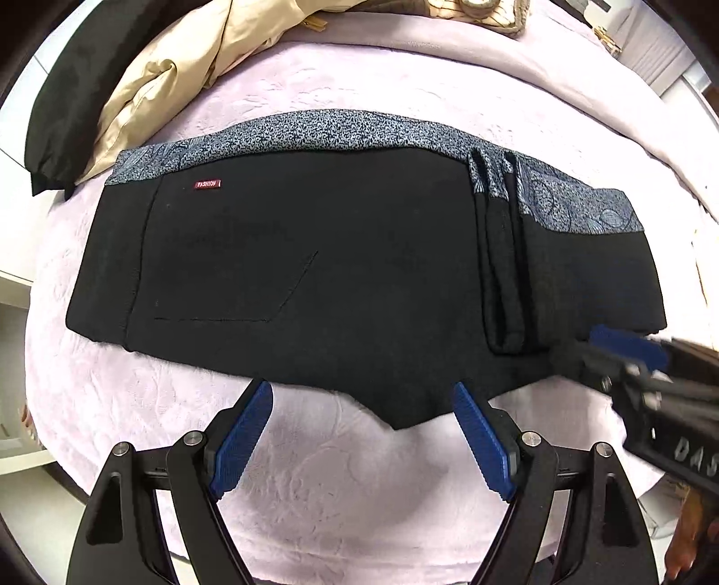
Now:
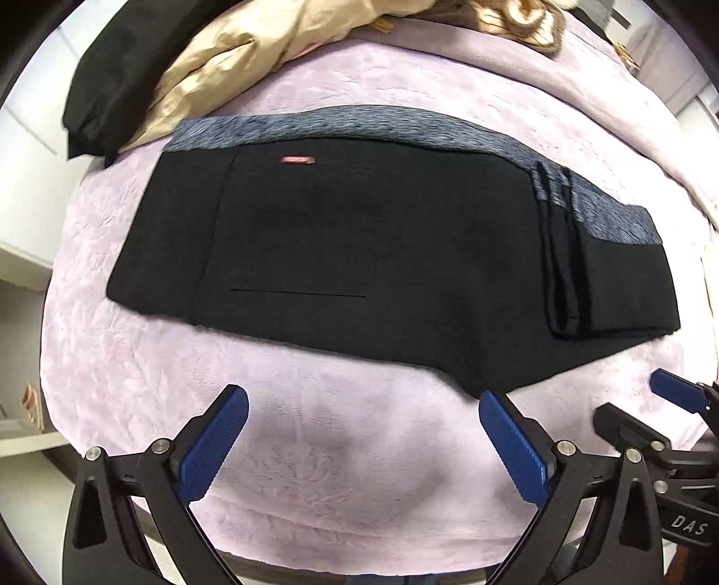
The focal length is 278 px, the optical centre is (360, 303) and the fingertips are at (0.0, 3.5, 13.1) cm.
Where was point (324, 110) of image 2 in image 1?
[234, 127]
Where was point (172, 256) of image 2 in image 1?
[110, 288]
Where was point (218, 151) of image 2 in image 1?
[146, 182]
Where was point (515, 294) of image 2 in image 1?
[447, 307]
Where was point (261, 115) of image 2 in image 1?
[185, 140]
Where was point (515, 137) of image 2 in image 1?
[451, 125]
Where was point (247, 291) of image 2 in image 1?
[168, 319]
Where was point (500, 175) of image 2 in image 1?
[427, 169]
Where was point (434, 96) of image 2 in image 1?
[363, 92]
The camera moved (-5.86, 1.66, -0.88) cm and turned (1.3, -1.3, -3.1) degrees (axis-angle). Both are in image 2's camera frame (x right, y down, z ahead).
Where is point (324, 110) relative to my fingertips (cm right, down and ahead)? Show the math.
Match in image 1: (234, 127)
Lens distortion: too large to triangulate
Depth ~ 19.6 cm
Right of the camera ~ -3.0 cm
Down from the camera ~ -16.5 cm
From the fingertips = (right, down, depth) - fingertips = (-3.0, -16.5, 19.6) - (0.0, 3.5, 13.1) = (-3.0, -20.0, 6.5) cm
Between the fingers? no
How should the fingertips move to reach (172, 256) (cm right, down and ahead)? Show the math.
Match in image 1: (110, 288)
Lens distortion: too large to triangulate
Depth ~ 17.8 cm
Right of the camera ~ -14.6 cm
Down from the camera ~ -3.6 cm
From the fingertips = (right, down, depth) - fingertips = (-14.6, -3.6, 17.8) - (0.0, 3.5, 13.1) = (-14.6, -7.1, 4.7) cm
Between the fingers? no
